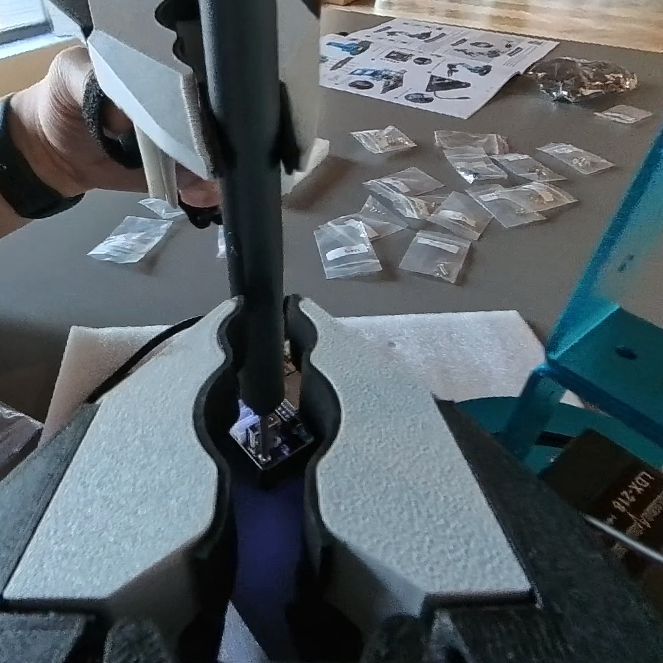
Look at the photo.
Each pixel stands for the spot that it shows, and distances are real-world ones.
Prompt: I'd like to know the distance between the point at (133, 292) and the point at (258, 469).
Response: 0.176 m

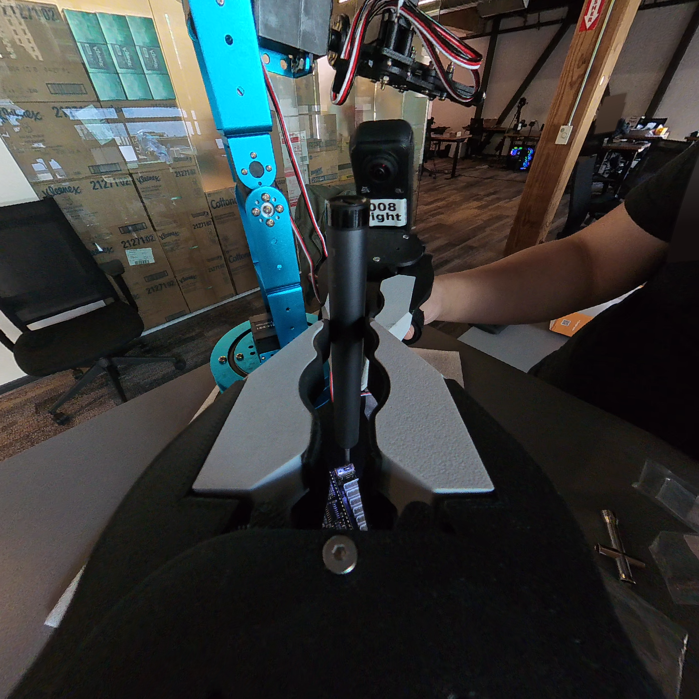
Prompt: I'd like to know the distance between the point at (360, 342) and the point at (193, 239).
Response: 2.516 m

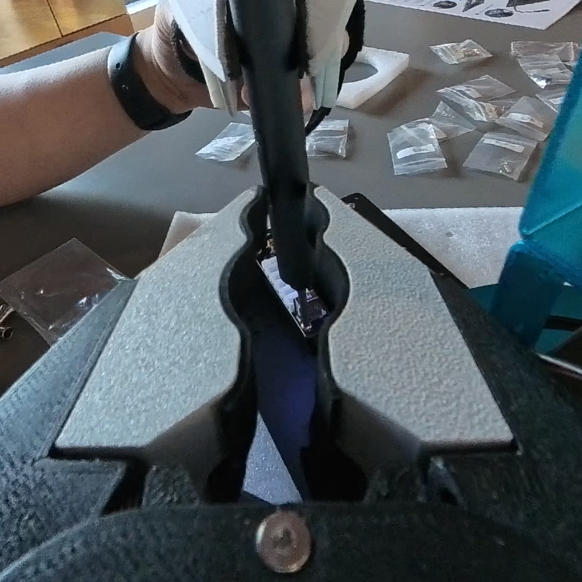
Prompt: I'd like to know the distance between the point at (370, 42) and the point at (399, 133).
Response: 0.228 m

